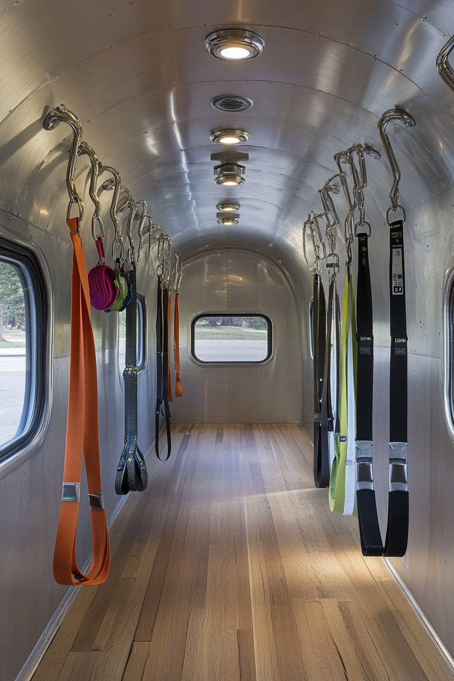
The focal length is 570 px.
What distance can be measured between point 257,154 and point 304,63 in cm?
145

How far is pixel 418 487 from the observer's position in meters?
2.98

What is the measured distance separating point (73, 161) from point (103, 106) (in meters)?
0.56

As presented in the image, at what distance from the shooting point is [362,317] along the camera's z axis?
104 inches

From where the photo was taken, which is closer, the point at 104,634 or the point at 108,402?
the point at 104,634

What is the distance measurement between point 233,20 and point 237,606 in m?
2.72

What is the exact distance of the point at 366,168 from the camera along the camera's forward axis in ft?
9.84

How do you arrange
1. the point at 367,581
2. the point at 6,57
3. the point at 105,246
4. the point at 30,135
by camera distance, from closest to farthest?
the point at 6,57 < the point at 30,135 < the point at 367,581 < the point at 105,246

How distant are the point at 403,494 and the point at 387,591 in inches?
42.0

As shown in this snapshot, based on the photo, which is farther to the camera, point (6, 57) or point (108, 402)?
point (108, 402)

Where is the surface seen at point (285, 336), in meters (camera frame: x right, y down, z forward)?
(0.85, -0.05, 8.30)

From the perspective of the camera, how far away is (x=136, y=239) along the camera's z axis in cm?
505

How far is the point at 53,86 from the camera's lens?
207 cm

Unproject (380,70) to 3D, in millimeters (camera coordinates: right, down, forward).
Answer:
(563, -993, 2109)

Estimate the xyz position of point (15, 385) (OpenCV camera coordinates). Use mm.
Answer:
(-959, 204, 2609)

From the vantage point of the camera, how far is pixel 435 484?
2.71m

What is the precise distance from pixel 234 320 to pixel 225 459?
2.69 metres

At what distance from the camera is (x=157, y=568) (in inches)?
138

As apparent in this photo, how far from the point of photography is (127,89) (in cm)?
242

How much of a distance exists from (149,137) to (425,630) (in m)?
2.87

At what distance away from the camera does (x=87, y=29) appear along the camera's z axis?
186cm

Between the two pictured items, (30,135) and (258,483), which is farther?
(258,483)

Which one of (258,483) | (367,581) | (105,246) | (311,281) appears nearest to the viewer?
(367,581)
